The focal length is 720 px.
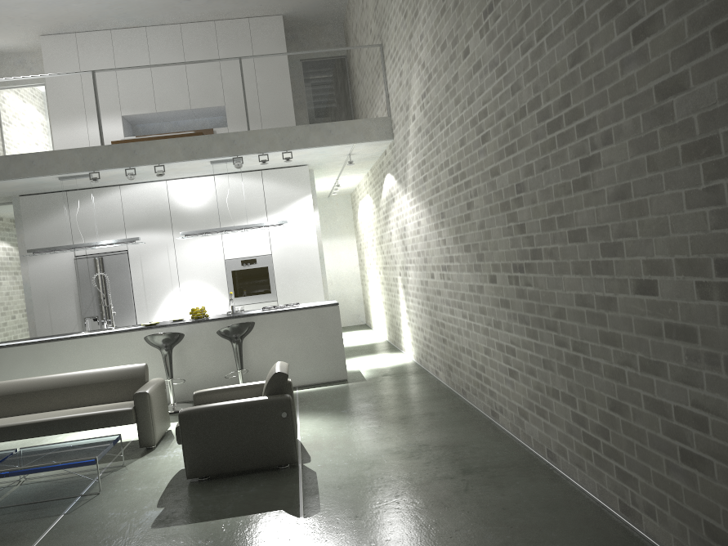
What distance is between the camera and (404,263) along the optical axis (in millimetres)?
9937

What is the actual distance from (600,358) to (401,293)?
6.81 metres

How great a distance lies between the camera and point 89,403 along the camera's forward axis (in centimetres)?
705

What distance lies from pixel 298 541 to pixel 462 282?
3272 millimetres

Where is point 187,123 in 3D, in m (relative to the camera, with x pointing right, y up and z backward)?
(-3.31, 2.81, -13.57)

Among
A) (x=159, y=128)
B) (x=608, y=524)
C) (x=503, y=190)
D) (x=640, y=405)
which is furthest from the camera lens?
(x=159, y=128)

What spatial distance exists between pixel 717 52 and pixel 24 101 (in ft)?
44.0

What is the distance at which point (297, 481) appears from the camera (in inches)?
199

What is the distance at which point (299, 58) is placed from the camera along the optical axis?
45.2ft

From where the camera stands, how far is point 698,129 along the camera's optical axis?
8.60ft

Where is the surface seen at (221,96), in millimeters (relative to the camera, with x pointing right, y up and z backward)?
(-2534, 3135, -12843)

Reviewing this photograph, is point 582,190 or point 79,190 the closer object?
point 582,190

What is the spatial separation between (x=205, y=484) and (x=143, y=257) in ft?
19.9

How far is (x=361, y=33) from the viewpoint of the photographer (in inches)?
448

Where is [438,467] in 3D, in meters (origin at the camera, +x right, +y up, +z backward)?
(0.51, -1.33, -4.95)

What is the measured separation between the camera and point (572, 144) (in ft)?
12.3

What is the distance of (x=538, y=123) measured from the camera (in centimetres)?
422

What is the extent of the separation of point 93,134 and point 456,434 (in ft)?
31.2

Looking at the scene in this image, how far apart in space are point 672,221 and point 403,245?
6969 millimetres

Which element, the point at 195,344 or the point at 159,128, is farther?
the point at 159,128

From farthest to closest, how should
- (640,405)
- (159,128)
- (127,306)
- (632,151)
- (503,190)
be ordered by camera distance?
(159,128) → (127,306) → (503,190) → (640,405) → (632,151)

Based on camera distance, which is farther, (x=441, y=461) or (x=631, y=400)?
(x=441, y=461)

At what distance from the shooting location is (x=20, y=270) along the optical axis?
36.5 feet
